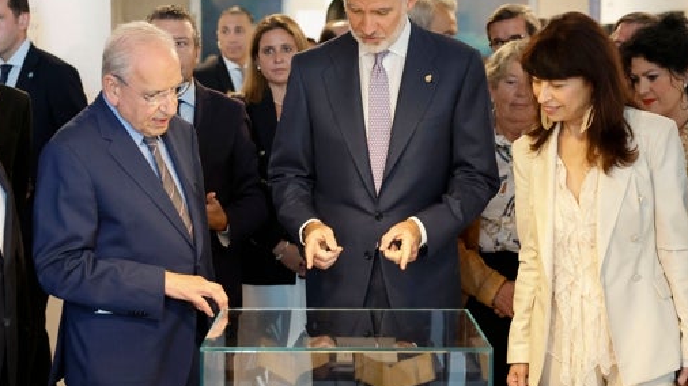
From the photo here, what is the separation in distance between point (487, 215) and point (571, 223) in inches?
41.7

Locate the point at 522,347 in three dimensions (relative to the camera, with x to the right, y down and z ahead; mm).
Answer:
(525, 453, 3628)

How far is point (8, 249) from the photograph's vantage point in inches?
136

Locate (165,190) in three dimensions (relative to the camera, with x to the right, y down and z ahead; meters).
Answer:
(-0.49, -0.01, 3.42)

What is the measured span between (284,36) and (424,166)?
231 centimetres

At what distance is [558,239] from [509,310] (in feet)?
3.10

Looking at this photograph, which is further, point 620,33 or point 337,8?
point 337,8

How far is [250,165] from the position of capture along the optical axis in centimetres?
488

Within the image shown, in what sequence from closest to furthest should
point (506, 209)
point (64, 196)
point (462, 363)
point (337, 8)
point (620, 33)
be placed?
point (462, 363)
point (64, 196)
point (506, 209)
point (620, 33)
point (337, 8)

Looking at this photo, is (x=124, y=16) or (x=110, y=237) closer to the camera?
(x=110, y=237)

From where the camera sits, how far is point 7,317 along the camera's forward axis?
3453 millimetres

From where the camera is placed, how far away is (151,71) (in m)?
3.36

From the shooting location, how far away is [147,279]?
3253 millimetres

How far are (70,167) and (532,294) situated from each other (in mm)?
1361

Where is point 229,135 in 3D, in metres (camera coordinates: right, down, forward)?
(-0.45, -0.23, 4.91)

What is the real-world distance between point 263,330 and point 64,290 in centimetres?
95

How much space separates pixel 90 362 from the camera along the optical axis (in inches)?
132

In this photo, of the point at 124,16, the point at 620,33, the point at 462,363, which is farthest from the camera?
the point at 124,16

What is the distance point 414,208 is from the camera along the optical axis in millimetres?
3731

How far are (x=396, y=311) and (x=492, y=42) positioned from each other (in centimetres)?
401

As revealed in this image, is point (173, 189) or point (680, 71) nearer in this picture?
point (173, 189)

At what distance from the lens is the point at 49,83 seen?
549 centimetres

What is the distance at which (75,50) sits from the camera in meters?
5.77
